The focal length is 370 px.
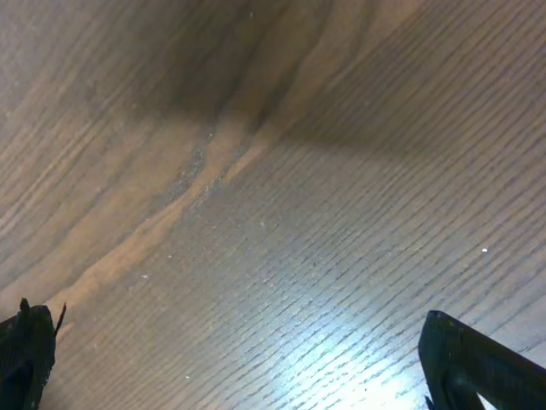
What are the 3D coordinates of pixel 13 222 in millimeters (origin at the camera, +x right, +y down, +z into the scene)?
(-176, 12, 232)

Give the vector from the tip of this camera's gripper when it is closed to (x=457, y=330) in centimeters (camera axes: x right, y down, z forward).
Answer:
(5.0, -0.7, -0.9)

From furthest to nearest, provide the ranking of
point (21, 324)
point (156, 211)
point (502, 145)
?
point (156, 211) → point (502, 145) → point (21, 324)

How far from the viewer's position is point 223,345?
0.717ft

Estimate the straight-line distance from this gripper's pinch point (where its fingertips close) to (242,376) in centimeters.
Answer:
14.2

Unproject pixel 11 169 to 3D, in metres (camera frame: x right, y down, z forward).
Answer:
(-0.174, -0.024, 0.229)

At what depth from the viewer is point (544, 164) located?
190 millimetres

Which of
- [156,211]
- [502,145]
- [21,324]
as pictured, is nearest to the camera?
[21,324]

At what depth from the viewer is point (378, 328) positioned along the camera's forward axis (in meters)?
0.21

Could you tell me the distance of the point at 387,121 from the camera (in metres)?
0.20

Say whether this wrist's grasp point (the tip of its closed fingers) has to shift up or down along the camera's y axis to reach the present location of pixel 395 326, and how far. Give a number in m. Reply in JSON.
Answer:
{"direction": "down", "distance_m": 0.031}

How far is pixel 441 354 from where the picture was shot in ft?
0.30

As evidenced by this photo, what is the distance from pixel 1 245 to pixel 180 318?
0.14 metres

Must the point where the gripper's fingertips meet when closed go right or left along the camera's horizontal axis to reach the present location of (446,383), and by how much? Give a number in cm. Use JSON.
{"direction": "right", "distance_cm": 4.9}

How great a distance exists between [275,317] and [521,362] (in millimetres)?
152

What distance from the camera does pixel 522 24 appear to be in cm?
18.6

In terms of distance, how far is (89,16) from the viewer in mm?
214

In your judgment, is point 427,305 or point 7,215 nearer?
point 427,305

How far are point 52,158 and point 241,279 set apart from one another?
0.14m

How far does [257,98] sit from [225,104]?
0.060 feet

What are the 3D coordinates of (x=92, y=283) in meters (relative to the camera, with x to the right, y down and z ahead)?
(-0.116, 0.050, 0.227)

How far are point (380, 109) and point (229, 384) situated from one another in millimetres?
179

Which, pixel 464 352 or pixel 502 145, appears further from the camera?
pixel 502 145

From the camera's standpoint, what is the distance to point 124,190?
0.719ft

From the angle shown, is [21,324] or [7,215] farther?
[7,215]

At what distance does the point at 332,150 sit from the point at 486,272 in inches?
3.89

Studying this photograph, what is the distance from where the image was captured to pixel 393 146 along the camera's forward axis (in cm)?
19.8
